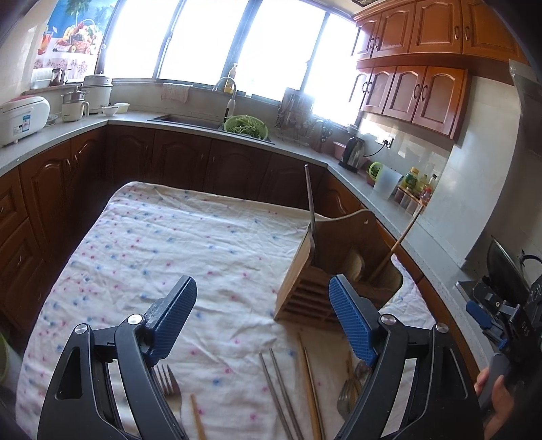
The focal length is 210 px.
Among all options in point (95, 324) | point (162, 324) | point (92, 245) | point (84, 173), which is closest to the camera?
point (162, 324)

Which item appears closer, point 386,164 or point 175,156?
point 175,156

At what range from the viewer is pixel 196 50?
1309 millimetres

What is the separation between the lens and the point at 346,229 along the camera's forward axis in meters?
0.268

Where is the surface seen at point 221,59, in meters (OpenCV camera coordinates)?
(-0.338, -1.417, 1.385)

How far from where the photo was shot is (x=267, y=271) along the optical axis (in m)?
0.372

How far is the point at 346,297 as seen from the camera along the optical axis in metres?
0.092

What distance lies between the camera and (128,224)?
35.8 centimetres

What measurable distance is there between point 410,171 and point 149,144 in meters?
1.610

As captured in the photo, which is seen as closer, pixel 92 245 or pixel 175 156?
pixel 92 245

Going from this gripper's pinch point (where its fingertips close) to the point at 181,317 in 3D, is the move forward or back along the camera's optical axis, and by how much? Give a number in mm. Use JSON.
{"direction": "back", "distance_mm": 43}

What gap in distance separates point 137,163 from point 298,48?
5.430 feet

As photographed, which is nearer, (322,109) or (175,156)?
(175,156)

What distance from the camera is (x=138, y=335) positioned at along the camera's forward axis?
6.2cm

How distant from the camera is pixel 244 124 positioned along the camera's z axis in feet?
4.355

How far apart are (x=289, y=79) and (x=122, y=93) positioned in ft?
4.851

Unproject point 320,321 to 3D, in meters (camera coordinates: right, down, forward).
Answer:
(0.090, 0.148, 0.278)

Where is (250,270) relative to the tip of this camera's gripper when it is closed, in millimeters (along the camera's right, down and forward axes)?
(-18, 50, 233)

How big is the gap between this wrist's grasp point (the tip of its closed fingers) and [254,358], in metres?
0.169

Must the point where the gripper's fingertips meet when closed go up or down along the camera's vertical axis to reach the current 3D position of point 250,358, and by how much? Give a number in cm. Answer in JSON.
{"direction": "down", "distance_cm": 13.8}

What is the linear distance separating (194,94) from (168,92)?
21.6 cm

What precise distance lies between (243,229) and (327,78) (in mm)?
1856

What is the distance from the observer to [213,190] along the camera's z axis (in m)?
1.264

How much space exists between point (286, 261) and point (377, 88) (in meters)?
1.514

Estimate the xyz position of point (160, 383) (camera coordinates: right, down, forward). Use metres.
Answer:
(-0.109, 0.176, 0.157)

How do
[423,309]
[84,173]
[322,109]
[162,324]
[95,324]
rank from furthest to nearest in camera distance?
1. [322,109]
2. [84,173]
3. [423,309]
4. [95,324]
5. [162,324]

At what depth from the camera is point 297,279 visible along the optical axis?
0.243m
